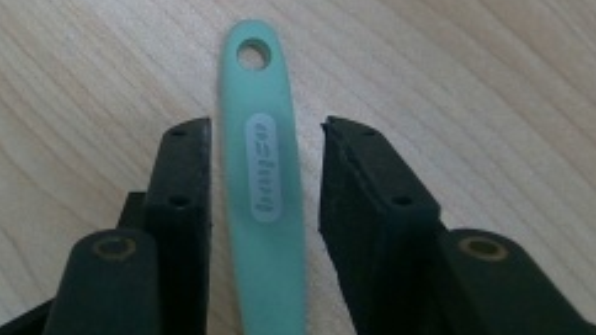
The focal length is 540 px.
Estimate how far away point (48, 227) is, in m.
0.127
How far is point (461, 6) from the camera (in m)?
0.134
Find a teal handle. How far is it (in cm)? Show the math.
Pixel: (262, 161)
Opposite edges: (230, 225), (301, 220)
Span in pixels = sqrt((301 - 230)**2 + (225 - 220)**2) = 71 px
True span ~ 1.7 cm
Distance from the camera = focal length * true span / span in pixels = 540 * 1.7 / 71 = 12.9 cm
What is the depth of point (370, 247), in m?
0.076
